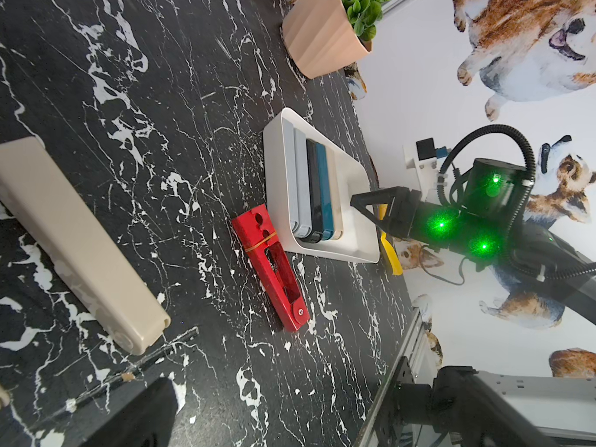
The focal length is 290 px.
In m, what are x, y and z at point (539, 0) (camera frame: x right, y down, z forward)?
(0.479, -0.413, 0.546)

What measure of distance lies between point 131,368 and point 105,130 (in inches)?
6.84

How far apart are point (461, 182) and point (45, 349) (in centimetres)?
42.1

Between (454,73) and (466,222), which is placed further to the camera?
(454,73)

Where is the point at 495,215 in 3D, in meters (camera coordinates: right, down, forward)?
(0.239, -0.009, 0.335)

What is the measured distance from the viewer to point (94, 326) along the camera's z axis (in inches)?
8.22

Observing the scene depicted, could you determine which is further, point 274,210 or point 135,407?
point 274,210

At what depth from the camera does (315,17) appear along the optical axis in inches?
18.13

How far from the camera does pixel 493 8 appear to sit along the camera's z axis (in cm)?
58.5

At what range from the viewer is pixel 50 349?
0.619 ft

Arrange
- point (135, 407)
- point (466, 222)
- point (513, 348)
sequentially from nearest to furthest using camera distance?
point (135, 407)
point (466, 222)
point (513, 348)

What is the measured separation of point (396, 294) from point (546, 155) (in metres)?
0.433

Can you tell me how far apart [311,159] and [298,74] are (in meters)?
0.205

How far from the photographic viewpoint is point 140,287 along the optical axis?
8.15 inches

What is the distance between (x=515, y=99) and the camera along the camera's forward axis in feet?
1.983

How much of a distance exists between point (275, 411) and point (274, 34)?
520 millimetres

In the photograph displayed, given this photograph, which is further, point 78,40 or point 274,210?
point 274,210

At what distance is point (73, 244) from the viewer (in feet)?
0.603

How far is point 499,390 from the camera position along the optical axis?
41.7cm

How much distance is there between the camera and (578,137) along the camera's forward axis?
563 mm

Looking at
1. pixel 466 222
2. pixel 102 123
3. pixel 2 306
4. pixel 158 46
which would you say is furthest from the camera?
pixel 466 222

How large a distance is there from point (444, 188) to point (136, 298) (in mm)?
378

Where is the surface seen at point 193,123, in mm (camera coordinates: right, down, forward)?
(-109, -98, 317)
